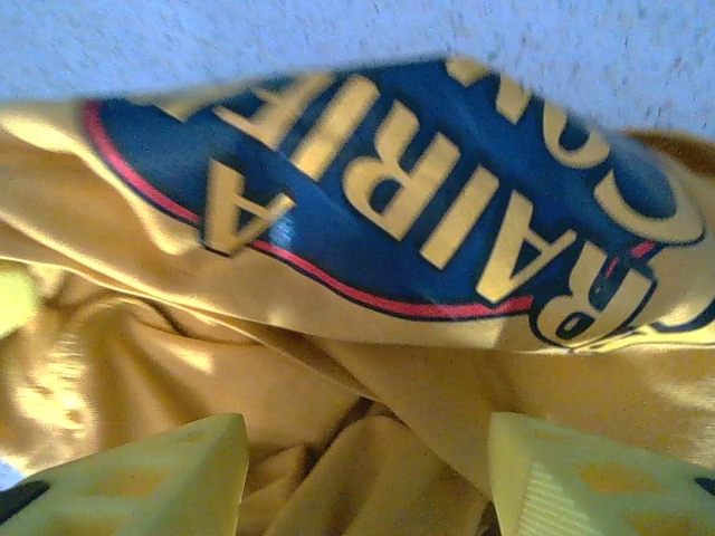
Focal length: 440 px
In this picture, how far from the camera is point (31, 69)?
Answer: About 307 mm from the camera.
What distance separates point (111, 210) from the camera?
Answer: The camera is 100 mm from point (111, 210).
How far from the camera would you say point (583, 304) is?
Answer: Approximately 88 mm.
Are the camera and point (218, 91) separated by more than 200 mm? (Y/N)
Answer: N
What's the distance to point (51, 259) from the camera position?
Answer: Maybe 107 mm.
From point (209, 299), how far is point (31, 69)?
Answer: About 324 mm, straight-line.
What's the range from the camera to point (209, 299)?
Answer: Maybe 98 mm.
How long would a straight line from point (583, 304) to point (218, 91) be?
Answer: Just about 87 mm.
